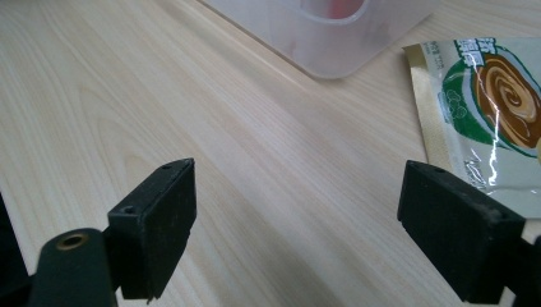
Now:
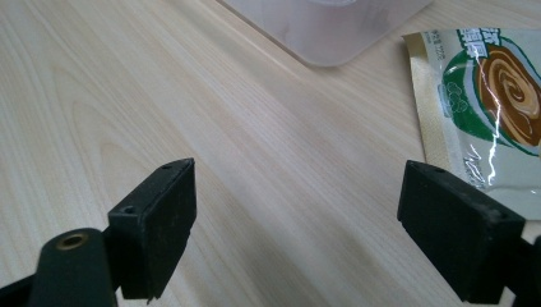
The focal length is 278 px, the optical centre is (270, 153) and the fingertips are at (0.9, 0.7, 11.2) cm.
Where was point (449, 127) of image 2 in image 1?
[450, 132]
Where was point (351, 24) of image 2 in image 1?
[353, 40]
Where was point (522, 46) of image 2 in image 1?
[517, 54]
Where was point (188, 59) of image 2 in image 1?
[202, 76]
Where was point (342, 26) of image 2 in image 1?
[345, 41]
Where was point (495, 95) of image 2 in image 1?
[493, 101]
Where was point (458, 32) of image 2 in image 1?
[456, 43]
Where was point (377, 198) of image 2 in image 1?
[383, 201]
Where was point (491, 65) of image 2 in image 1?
[488, 73]
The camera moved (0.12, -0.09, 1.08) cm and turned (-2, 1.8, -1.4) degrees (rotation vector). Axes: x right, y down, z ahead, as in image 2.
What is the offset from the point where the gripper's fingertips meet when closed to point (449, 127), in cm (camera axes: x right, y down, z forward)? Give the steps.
Same point in image 1: (450, 132)
Lens distortion: small
Corrected for the turn = (450, 132) rotated by (2, -1.8, 1.4) degrees = (439, 127)
Parallax in x = 439 - 449 = -10 px
Pixels from centre = 439 - 270 = 169 px
Depth = (focal length × move right - pixels from centre × move ahead) / parallax = (278 × 0.12 - 169 × 1.08) / (-10) = (33.36 - 182.52) / (-10) = -149.16 / (-10) = 14.9 cm
Right of the camera = (x - centre x) × depth / focal length = (449 - 270) × 14.9 / 278 = 9.6 cm
Down from the camera = (y - centre y) × depth / focal length = (127 - 153) × 14.9 / 278 = -1.4 cm
Offset = (right, down, depth) - fingertips = (9.6, -1.4, 14.9) - (0.9, 0.7, 11.2) = (8.7, -2.1, 3.7) cm
Is that point where the fingertips would close? no
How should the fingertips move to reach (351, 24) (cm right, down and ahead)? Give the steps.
Same point in image 1: (353, 40)
Lens distortion: small
Corrected for the turn = (353, 40) rotated by (2, -1.8, 1.4) degrees = (348, 32)
Parallax in y = 32 - 24 = 8 px, too small to triangulate
Depth ≈ 14.4 cm
Right of the camera = (x - centre x) × depth / focal length = (351 - 270) × 14.4 / 278 = 4.2 cm
Down from the camera = (y - centre y) × depth / focal length = (24 - 153) × 14.4 / 278 = -6.7 cm
Offset = (right, down, depth) - fingertips = (4.2, -6.7, 14.4) - (0.9, 0.7, 11.2) = (3.3, -7.4, 3.2) cm
Is that point where the fingertips would close? no
